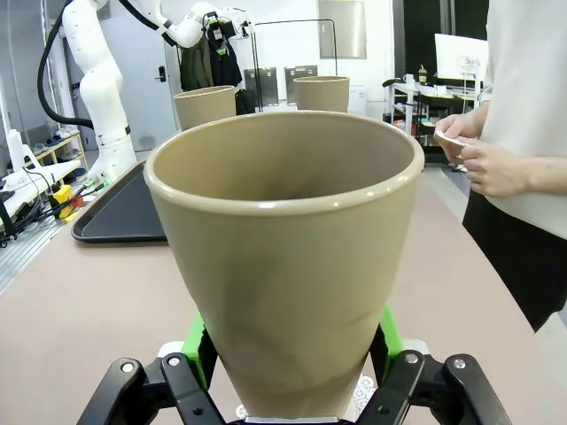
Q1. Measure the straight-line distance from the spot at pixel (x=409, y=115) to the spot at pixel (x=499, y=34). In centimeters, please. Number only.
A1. 248

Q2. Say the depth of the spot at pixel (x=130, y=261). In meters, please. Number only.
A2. 0.35

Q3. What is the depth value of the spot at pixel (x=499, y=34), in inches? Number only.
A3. 17

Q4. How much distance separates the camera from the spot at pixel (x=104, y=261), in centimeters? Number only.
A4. 35

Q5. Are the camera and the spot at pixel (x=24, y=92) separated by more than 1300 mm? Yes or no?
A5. Yes.

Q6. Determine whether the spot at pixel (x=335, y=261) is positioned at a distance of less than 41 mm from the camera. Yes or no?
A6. No.

